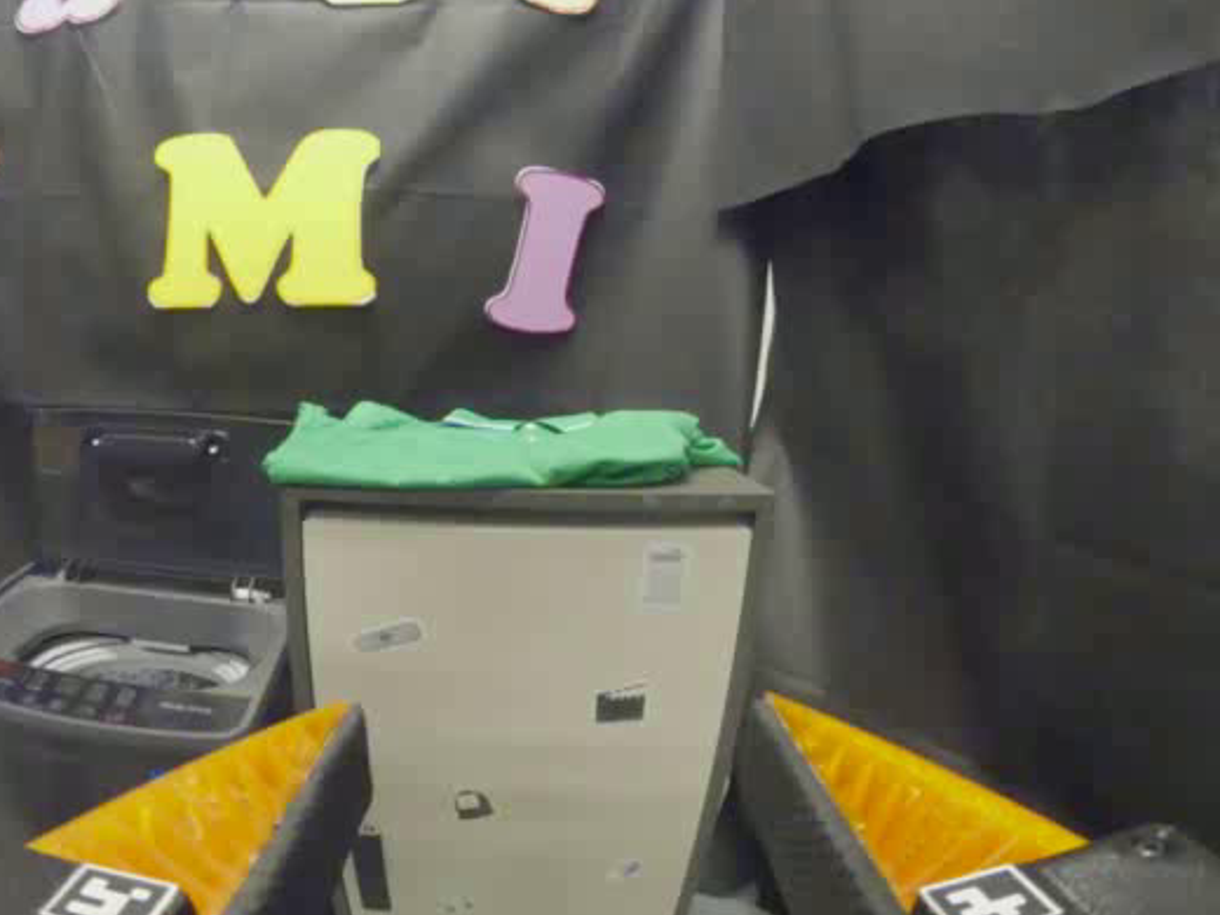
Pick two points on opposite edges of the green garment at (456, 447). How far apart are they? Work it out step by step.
True span ≈ 39.1 cm
Edge pixels: (283, 442), (738, 456)
Span in the image = √((738 − 283)² + (456 − 442)²) = 455 px
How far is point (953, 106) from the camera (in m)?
0.627
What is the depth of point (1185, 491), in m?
0.470
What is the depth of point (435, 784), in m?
0.560
